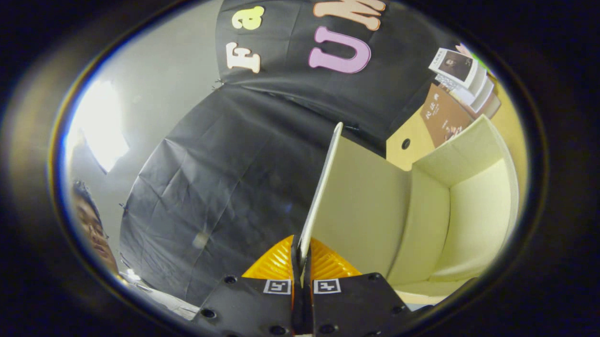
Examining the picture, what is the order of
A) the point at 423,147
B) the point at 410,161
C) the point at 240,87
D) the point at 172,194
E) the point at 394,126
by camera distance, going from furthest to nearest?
1. the point at 240,87
2. the point at 394,126
3. the point at 172,194
4. the point at 410,161
5. the point at 423,147

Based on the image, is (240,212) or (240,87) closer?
(240,212)

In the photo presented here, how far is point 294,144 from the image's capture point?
80.9 cm

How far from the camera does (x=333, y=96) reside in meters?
0.808

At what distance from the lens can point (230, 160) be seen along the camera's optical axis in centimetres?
73.5

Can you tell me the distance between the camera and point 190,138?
2.544 feet

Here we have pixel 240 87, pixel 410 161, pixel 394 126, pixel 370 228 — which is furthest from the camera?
pixel 240 87

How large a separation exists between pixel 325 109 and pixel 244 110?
19.89 inches

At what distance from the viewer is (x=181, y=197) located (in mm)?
608

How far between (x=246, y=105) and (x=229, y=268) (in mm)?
1069

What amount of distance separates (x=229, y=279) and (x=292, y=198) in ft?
2.057

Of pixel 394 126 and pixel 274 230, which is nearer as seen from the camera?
pixel 274 230

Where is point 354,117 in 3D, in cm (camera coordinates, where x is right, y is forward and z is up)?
(32.5, 86.4, 35.6)

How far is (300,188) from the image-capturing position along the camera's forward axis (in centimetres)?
70.8

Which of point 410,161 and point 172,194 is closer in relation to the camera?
point 410,161

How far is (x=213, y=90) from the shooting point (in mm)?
1018

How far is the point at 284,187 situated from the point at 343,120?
0.595 metres

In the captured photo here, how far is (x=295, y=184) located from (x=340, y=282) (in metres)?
0.655

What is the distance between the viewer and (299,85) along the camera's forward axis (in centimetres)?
83.4

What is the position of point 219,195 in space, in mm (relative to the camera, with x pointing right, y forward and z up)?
(-367, 643, -141)

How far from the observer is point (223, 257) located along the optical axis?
1.664 ft

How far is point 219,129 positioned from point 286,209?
2.136 feet

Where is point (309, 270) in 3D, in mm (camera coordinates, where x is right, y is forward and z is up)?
(6, 79, -73)
